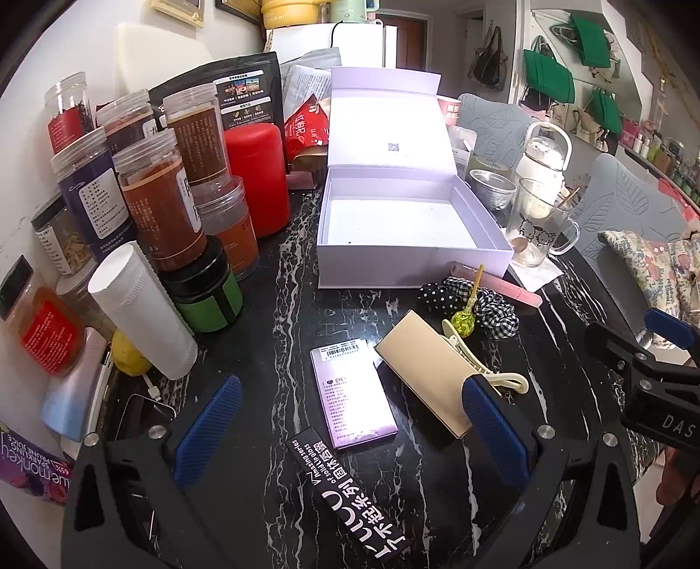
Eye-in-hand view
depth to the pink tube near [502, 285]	263 millimetres
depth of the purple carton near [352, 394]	198 millimetres
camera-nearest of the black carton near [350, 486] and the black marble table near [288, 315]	the black carton
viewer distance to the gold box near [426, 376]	183 millimetres
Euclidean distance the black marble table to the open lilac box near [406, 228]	212 millimetres
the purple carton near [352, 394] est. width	49 millimetres
